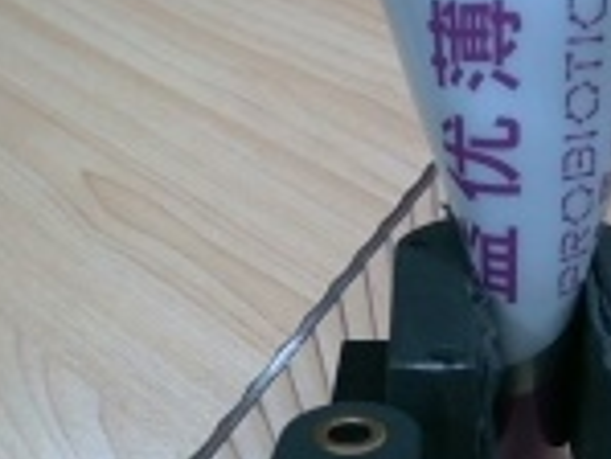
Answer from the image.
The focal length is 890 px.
Prompt: Is the distance from the camera to point (416, 334) greater than the distance to point (133, 354)?
Response: nope

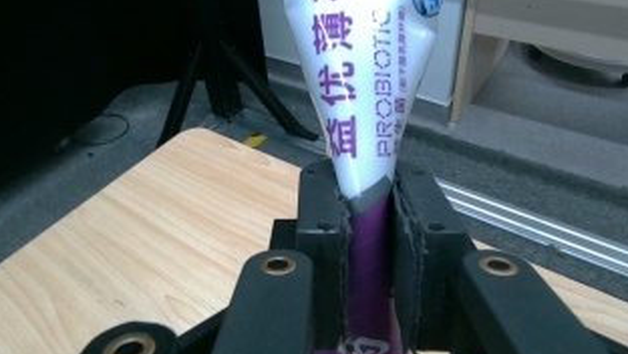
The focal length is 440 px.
Prompt: Is the distance from the camera to point (67, 123) greater than the distance to point (361, 310)?
Response: yep

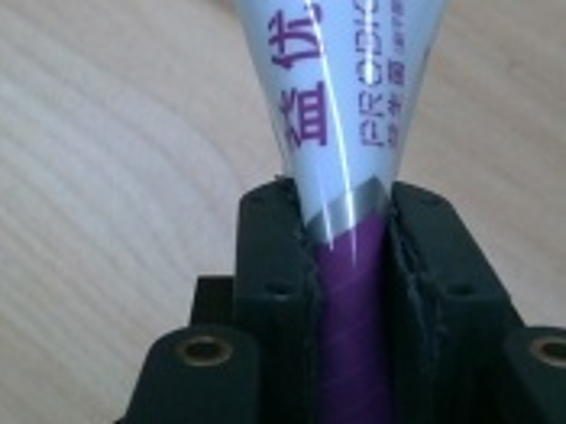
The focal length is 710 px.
Prompt: Is the distance from the camera to point (499, 63) greater than the distance to point (386, 309)?
Response: yep

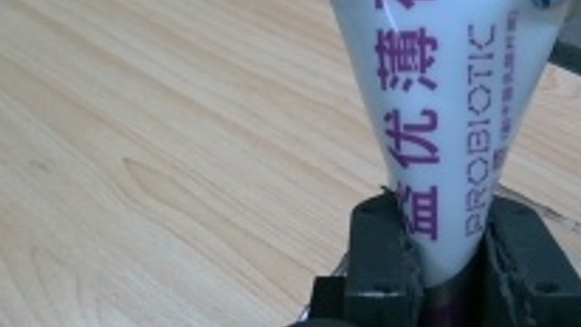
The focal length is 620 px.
Prompt: Is the distance from the camera to point (164, 40) greater than the distance to point (478, 153)?
Response: yep

